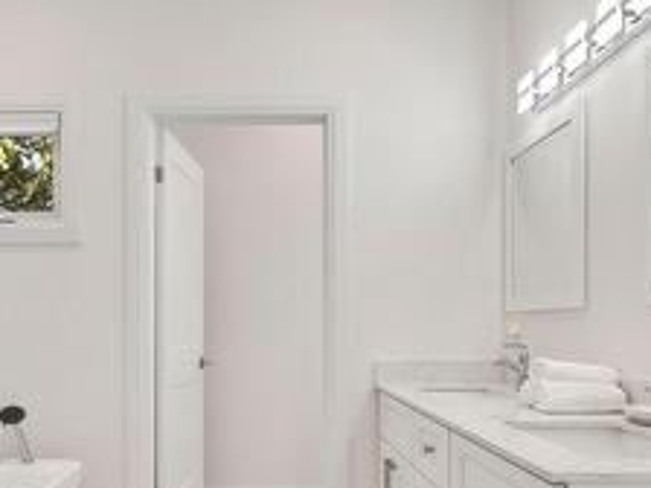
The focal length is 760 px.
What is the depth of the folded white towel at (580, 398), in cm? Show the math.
Opposite edges: (521, 395), (626, 399)
Actual size ≈ 28.3 cm
Size in the image = √((626 - 521)² + (399 - 395)²) = 105 px
Depth = focal length · actual size / size in the image = 760 · 28.3 / 105 = 204.8 cm
